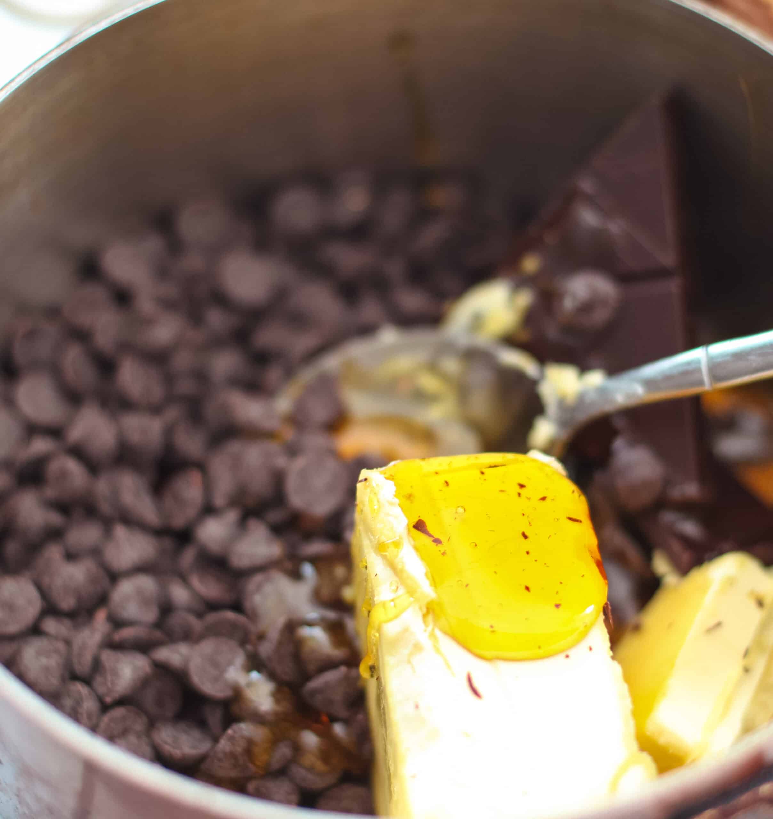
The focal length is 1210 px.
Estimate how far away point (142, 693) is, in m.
0.165
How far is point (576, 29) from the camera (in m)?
0.193
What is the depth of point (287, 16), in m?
0.192
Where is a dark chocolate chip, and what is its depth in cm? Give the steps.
Position in the image: (635, 475)
Edge pixels: (623, 438), (645, 508)
Apparent size = √((645 − 623)² + (508 − 438)²) = 73 px
Physical size ≈ 1.1 cm
Distance from the camera = focal length × physical size / apparent size = 1210 × 1.1 / 73 = 18.2 cm
